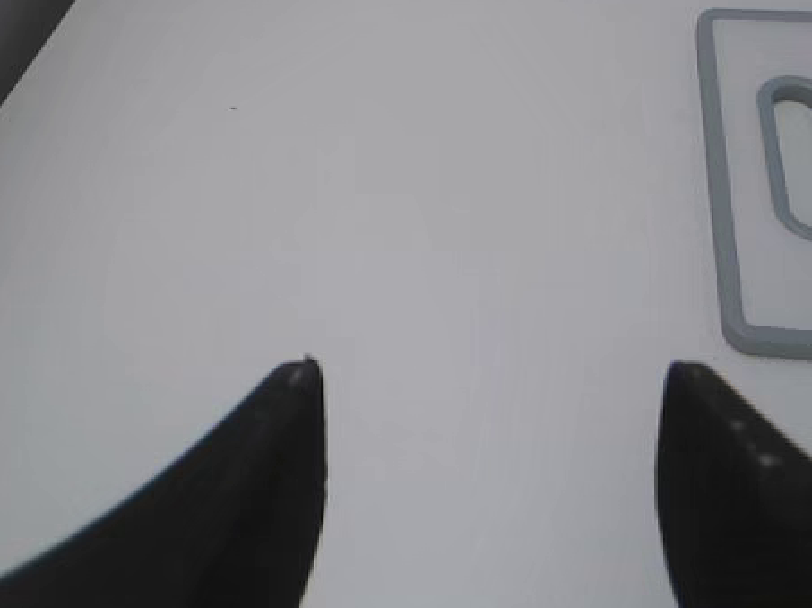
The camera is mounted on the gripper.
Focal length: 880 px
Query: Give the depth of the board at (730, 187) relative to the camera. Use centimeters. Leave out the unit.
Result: 43.7
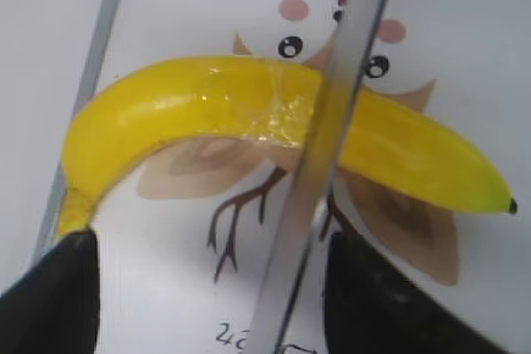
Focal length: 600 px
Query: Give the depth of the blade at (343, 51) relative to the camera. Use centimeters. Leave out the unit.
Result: 25.8
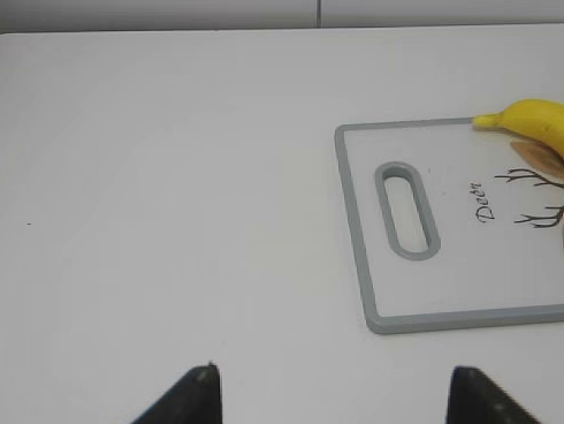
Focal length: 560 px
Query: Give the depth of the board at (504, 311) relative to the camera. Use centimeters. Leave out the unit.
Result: 40.2
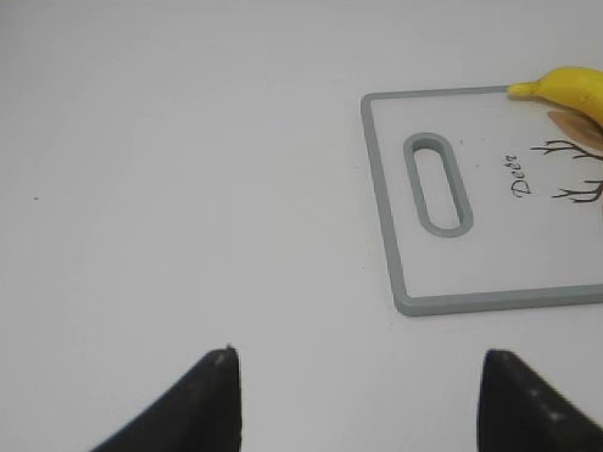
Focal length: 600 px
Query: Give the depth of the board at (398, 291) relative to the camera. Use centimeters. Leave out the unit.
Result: 39.8
